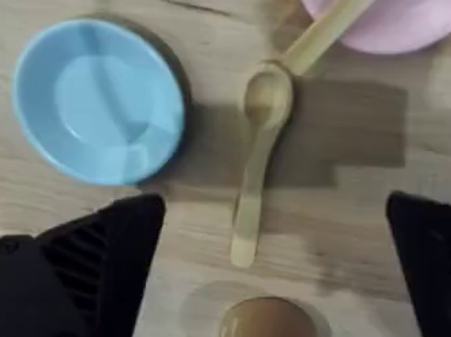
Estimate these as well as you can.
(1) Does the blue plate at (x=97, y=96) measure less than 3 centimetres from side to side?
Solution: Nope
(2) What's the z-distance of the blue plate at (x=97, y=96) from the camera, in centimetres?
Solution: 23.0
